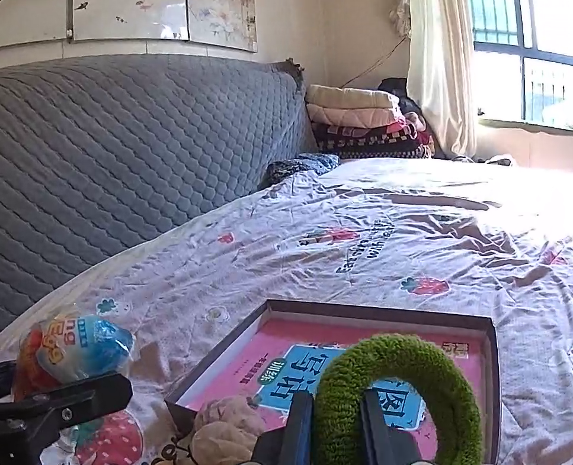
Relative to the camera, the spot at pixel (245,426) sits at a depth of 23.2 centimetres.
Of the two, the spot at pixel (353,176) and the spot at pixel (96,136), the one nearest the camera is the spot at pixel (96,136).
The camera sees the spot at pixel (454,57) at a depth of 224.0 centimetres.
